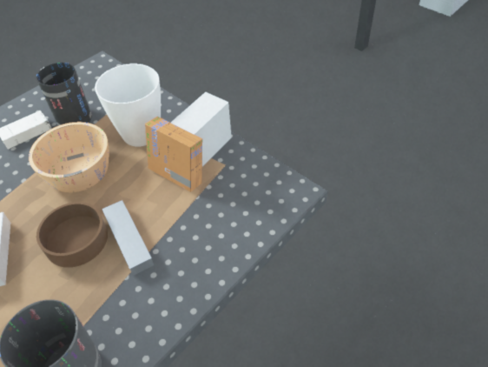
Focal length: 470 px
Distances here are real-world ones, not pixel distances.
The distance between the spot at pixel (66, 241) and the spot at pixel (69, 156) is 15 cm.
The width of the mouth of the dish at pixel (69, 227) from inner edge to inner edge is 7 cm.
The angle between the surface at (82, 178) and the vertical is 11°.
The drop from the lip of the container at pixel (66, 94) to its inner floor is 9 cm.
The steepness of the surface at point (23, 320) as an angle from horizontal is 90°.
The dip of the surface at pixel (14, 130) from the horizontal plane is 2°.
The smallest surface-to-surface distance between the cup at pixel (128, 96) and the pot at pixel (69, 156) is 2 cm.
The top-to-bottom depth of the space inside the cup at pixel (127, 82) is 10 cm.
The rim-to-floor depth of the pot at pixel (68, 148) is 4 cm.
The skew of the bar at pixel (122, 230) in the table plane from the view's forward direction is 27°.
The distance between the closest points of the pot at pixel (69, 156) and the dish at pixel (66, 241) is 3 cm.
